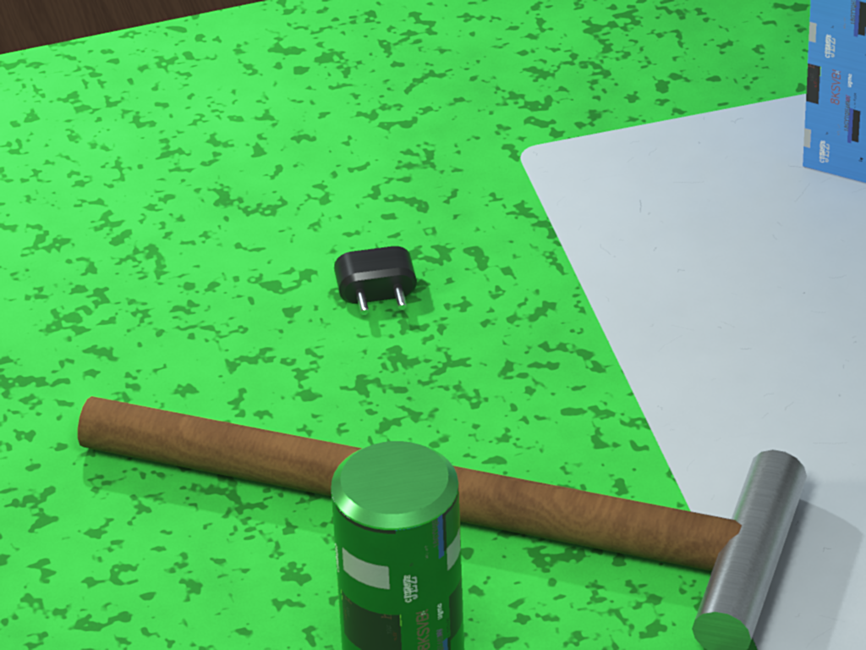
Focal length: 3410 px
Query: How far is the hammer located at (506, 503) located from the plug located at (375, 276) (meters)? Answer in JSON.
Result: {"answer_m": 0.18}
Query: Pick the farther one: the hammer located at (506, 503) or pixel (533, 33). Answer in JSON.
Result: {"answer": "pixel (533, 33)"}
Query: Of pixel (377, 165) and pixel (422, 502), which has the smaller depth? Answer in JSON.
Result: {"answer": "pixel (422, 502)"}
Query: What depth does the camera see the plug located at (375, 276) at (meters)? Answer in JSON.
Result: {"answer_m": 1.70}
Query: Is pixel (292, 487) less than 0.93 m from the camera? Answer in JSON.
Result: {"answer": false}
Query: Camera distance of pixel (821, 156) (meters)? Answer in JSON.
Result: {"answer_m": 1.77}
